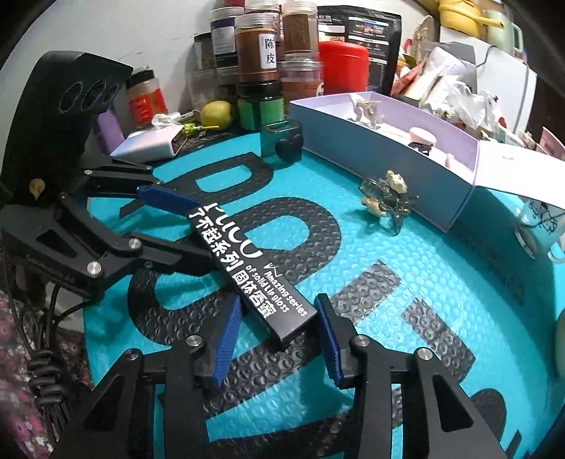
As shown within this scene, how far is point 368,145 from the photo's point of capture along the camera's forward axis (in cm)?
18.5

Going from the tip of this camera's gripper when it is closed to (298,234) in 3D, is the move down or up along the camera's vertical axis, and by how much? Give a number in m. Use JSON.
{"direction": "up", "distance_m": 0.041}

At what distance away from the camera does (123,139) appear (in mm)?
309

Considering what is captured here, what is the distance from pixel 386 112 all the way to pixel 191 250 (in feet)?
1.335

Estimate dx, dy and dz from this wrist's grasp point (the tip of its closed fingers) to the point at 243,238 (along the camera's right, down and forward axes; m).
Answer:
(-0.023, -0.038, 0.008)

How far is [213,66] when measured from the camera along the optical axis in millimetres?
297

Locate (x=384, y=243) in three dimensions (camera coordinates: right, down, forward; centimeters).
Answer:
(8.4, 0.2, 15.7)

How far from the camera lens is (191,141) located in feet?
1.008

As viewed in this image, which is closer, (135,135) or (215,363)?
(215,363)

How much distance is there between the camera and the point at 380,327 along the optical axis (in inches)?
4.51

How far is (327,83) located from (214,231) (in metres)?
0.338

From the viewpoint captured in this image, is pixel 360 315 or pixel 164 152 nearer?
pixel 360 315

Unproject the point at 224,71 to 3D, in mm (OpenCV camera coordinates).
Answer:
(-90, -285, 274)

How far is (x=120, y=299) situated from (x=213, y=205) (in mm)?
103

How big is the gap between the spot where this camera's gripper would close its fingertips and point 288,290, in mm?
19

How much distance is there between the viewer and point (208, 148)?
0.911ft

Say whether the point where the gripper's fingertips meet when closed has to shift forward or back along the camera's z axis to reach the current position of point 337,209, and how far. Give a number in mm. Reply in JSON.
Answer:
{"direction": "forward", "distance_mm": 53}

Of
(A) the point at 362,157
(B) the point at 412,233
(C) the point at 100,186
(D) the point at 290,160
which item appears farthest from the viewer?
(D) the point at 290,160

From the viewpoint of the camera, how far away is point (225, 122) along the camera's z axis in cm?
30.2

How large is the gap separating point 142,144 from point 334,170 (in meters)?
0.269

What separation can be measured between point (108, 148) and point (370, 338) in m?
0.463

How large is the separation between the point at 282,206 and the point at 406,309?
0.128 meters

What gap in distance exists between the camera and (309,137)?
0.239 meters

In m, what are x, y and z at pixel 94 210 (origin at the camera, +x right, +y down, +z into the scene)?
(-0.234, -0.038, 0.201)

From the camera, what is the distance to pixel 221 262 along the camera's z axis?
126 mm

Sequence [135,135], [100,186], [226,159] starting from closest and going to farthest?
[100,186] → [226,159] → [135,135]

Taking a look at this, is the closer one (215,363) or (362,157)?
(215,363)
